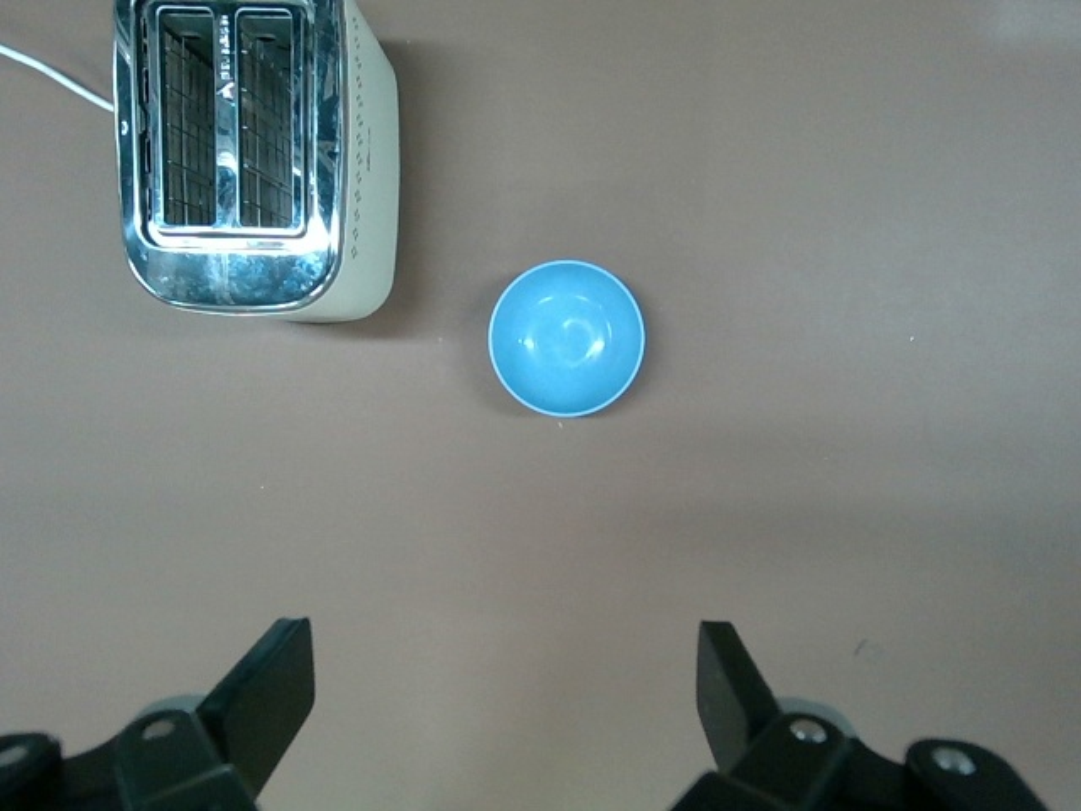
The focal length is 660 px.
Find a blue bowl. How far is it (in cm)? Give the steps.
Location: (568, 328)
Endpoints: (488, 338), (644, 338)
Span in the image = 644 - 488 = 156 px
True span: about 13.8 cm
Distance from the camera = focal length * true span / span in the image = 660 * 13.8 / 156 = 58.4 cm
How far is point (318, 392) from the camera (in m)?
0.63
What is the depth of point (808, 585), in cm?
64.4
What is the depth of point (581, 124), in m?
0.60
